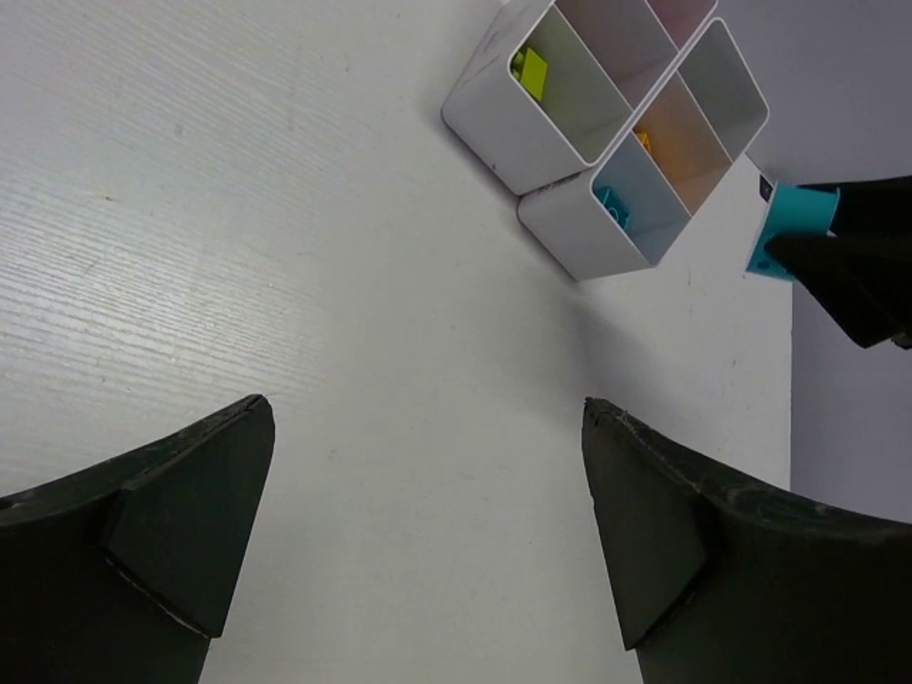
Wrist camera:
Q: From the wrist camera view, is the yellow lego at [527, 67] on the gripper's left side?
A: No
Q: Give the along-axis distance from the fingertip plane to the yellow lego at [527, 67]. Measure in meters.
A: 0.285 m along the approach axis.
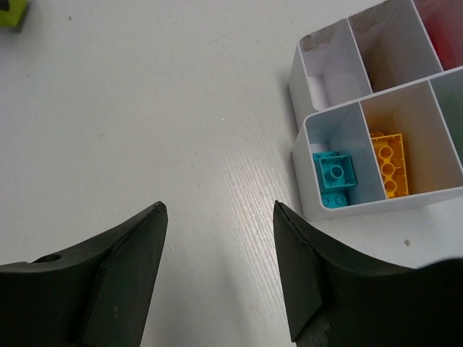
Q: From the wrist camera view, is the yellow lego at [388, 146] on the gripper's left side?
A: No
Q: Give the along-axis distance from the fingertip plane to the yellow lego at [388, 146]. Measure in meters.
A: 0.108 m along the approach axis.
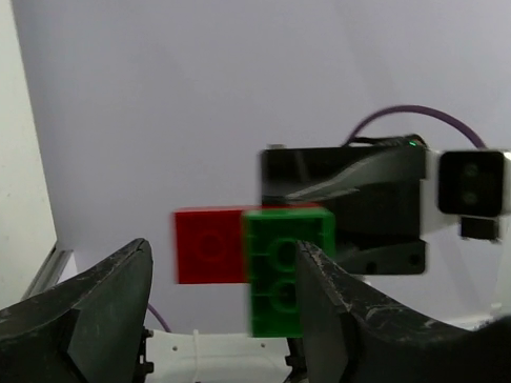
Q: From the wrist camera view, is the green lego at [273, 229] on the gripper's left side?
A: No
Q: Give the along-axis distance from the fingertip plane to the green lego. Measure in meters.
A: 0.009 m along the approach axis.
